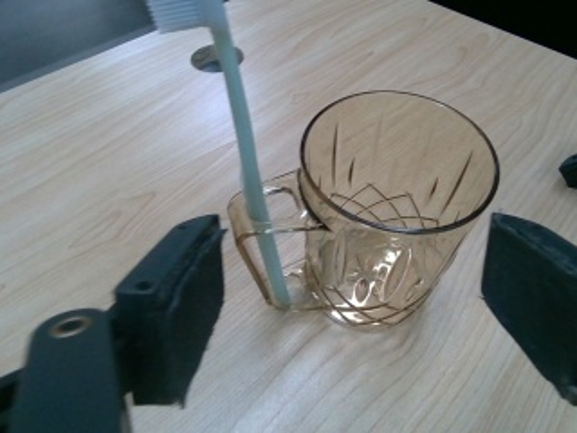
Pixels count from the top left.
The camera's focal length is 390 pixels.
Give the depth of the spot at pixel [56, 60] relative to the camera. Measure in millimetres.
approximately 1406 mm
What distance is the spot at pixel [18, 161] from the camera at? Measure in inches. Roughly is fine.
approximately 12 in
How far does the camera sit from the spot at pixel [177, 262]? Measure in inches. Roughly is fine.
approximately 3 in
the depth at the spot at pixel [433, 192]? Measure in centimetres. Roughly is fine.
approximately 19 cm
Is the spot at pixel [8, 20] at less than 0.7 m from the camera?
no
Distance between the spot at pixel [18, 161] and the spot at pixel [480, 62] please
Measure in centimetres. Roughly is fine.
approximately 40 cm
